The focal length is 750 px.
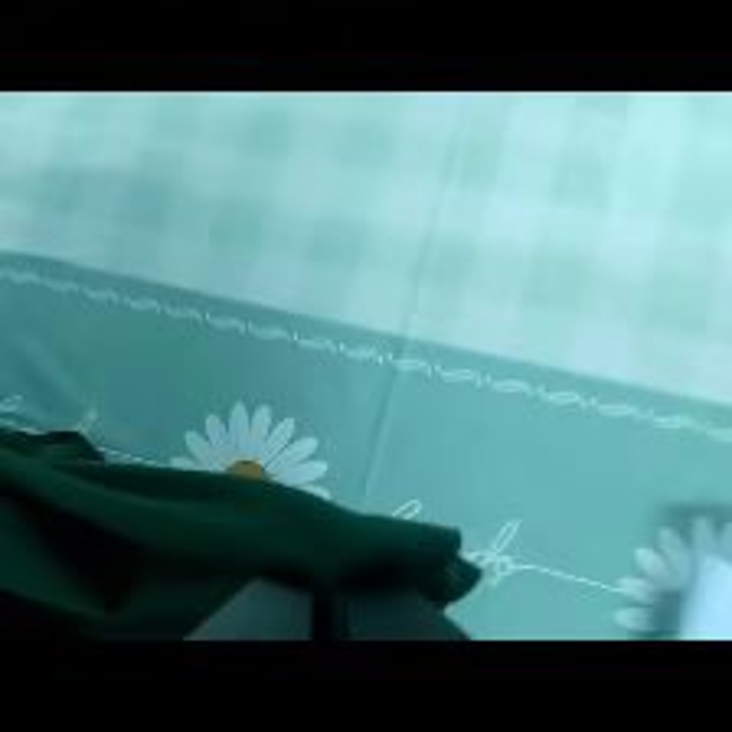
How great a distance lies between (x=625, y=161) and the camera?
0.534 metres

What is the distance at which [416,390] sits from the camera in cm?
53.3

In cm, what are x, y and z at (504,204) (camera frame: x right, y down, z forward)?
(13.6, -14.8, 54.6)

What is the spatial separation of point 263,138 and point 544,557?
1.239 ft

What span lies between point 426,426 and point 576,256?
0.527ft

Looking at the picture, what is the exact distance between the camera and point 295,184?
1.897ft

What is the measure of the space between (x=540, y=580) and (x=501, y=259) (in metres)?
0.226

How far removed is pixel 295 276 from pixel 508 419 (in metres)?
0.190

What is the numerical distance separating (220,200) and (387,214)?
0.132 meters

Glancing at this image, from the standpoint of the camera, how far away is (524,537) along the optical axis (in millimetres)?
501

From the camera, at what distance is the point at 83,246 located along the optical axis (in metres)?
0.603

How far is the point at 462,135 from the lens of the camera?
1.834 ft

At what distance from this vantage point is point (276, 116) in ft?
1.939

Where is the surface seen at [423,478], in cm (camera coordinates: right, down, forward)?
(7.3, 5.0, 52.1)

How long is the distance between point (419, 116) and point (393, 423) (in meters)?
0.236

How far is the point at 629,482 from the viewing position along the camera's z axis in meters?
0.495

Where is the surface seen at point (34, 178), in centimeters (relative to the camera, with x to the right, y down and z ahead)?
(-23.5, -19.0, 62.3)

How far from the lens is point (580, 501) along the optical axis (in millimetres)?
498
